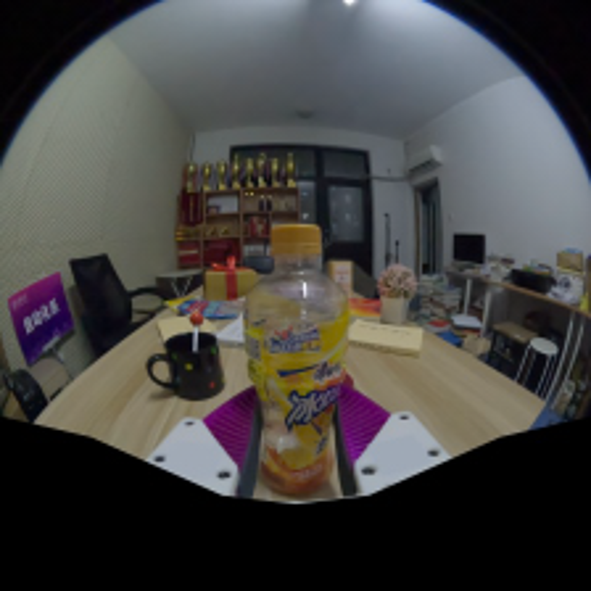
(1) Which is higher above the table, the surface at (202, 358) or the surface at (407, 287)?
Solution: surface at (407, 287)
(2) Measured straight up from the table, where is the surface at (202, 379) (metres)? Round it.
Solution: 0.03
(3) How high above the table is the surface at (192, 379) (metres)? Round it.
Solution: 0.04
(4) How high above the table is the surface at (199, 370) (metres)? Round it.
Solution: 0.05
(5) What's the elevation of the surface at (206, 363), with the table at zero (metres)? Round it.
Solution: 0.06
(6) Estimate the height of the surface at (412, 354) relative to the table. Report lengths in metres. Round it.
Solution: 0.00
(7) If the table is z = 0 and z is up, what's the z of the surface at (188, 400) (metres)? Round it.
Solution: 0.00
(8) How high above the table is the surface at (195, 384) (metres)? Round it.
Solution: 0.03
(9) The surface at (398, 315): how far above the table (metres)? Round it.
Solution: 0.03
